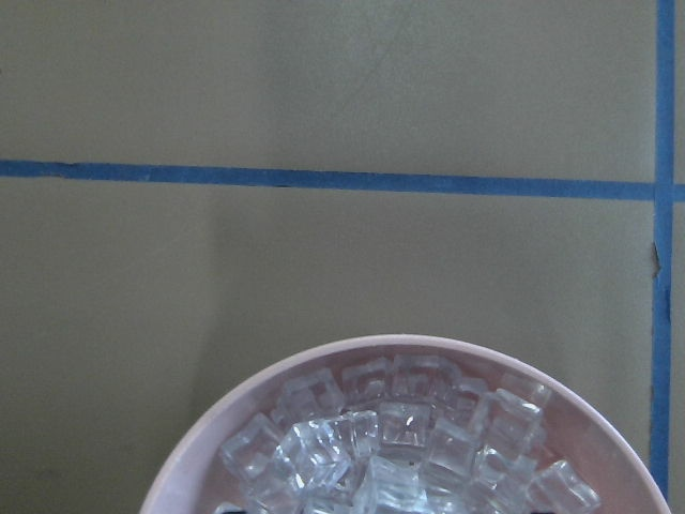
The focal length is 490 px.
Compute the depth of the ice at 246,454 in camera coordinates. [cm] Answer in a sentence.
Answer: From where the picture was taken, the ice at 246,454 is about 22.2 centimetres away.
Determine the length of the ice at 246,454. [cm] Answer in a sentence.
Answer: The estimated length of the ice at 246,454 is 3.0 centimetres.
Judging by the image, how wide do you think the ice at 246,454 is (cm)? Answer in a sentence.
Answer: Edge to edge, the ice at 246,454 spans 1.9 centimetres.
